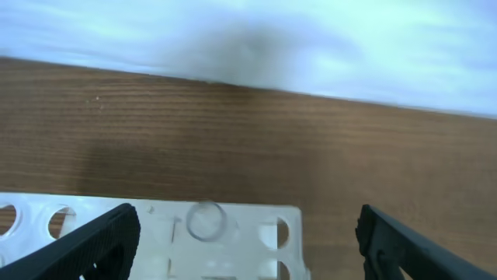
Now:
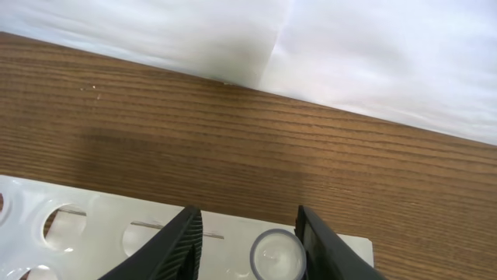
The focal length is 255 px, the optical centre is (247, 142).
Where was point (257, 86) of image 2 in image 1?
[237, 82]
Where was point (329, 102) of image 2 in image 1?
[303, 89]
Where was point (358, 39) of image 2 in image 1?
[313, 34]
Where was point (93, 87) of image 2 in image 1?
[97, 98]
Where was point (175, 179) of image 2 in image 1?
[171, 169]
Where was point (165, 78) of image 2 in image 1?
[156, 84]
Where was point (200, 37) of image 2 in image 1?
[180, 47]
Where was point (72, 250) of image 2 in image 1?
hidden
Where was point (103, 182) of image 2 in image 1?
[113, 177]
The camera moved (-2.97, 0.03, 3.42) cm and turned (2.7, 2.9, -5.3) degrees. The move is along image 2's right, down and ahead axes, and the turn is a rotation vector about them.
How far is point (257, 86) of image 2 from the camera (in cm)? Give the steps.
In image 1: (237, 82)
Lens distortion: small
With the camera's turn undone = (237, 82) rotated by (-2.7, -2.9, 5.3) degrees = (229, 93)
Disparity in x = 229 − 257 = -28 px
Pixels from centre = 229 − 247 = -18 px
Depth = (focal length × move right − pixels from centre × move ahead) ÷ disparity = (255 × (-2.97) − (-18) × 3.42) ÷ (-28) = (-757.35 − (-61.56)) ÷ (-28) = -695.79 ÷ (-28) = 24.8 cm
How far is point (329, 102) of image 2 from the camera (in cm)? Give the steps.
In image 1: (303, 89)
Lens distortion: small
With the camera's turn undone = (303, 89) rotated by (-2.7, -2.9, 5.3) degrees = (293, 107)
Disparity in x = 293 − 329 = -36 px
Pixels from centre = 293 − 247 = 46 px
Depth = (focal length × move right − pixels from centre × move ahead) ÷ disparity = (255 × (-2.97) − 46 × 3.42) ÷ (-36) = (-757.35 − 157.32) ÷ (-36) = -914.67 ÷ (-36) = 25.4 cm
